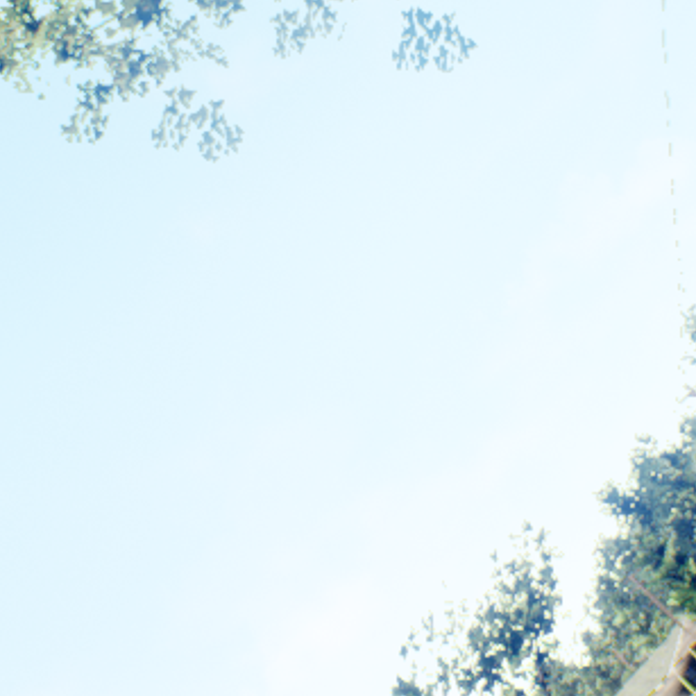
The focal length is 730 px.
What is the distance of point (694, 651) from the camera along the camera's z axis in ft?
234

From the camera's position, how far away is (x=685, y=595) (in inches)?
2217

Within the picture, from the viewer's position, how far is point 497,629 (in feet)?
151

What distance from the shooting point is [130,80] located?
13638 millimetres

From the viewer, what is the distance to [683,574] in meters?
57.7

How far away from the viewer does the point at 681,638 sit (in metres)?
67.7

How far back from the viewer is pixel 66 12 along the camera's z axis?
1201 cm
